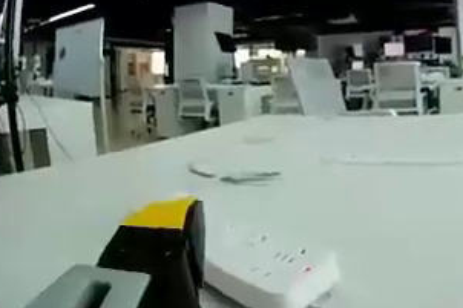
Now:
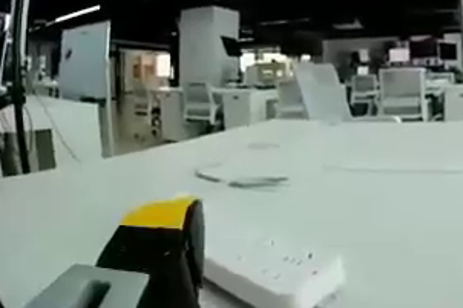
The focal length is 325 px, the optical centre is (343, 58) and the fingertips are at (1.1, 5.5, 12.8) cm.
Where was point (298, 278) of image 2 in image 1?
[290, 275]
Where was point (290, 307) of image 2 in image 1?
[282, 306]
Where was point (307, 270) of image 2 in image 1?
[299, 267]
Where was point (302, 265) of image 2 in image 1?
[294, 261]
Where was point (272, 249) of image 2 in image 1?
[262, 245]
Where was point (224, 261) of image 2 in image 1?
[217, 259]
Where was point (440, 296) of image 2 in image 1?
[437, 295]
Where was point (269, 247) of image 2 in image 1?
[259, 243]
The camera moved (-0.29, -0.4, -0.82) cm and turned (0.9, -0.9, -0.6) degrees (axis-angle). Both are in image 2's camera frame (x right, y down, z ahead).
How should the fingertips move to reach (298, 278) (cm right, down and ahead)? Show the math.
Match in image 1: (290, 275)
Lens distortion: too large to triangulate
Depth ≈ 18.7 cm
Right of the camera ≈ -3.2 cm
Down from the camera ≈ 15.4 cm
Offset = (right, down, depth) − fingertips = (-3.2, 15.4, 18.7) − (1.1, 5.5, 12.8) = (-4.3, 9.9, 5.9) cm
Would closing now pinch that exact spot? no
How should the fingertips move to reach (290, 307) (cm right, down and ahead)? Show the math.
Match in image 1: (282, 306)
Lens distortion: too large to triangulate
Depth ≈ 16.4 cm
Right of the camera ≈ -3.5 cm
Down from the camera ≈ 16.3 cm
Offset = (right, down, depth) − fingertips = (-3.5, 16.3, 16.4) − (1.1, 5.5, 12.8) = (-4.6, 10.8, 3.6) cm
Would closing now pinch that exact spot? no
